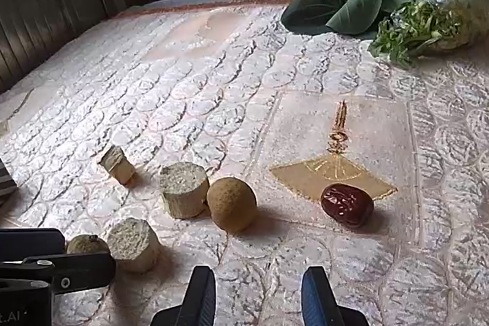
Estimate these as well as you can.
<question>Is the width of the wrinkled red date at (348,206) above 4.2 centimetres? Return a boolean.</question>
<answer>False</answer>
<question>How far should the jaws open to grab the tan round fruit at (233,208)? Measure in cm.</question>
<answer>~2.4 centimetres.</answer>
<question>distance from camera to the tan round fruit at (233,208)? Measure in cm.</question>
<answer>~19.1 centimetres.</answer>
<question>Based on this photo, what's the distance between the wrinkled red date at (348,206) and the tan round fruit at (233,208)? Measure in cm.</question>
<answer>~5.8 centimetres.</answer>
